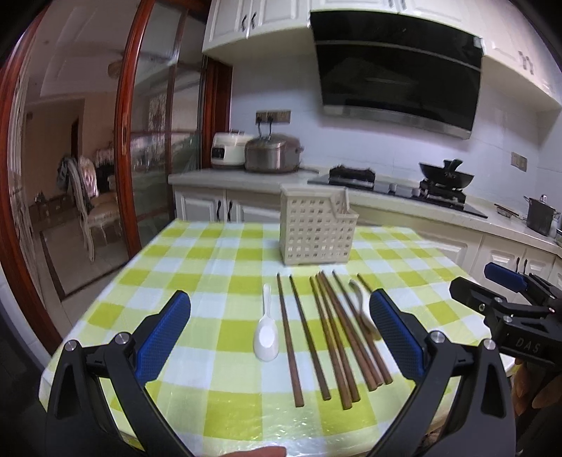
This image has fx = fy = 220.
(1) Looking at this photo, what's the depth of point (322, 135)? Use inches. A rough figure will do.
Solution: Looks like 49 in.
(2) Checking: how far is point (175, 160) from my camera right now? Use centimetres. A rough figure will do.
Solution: Maybe 127 cm.
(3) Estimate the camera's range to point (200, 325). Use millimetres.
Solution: It's roughly 263 mm from the lens.
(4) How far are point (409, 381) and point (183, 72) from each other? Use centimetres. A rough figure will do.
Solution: It's about 172 cm.
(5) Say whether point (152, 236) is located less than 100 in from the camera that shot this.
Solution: Yes
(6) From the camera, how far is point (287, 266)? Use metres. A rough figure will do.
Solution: It's 0.43 m away.
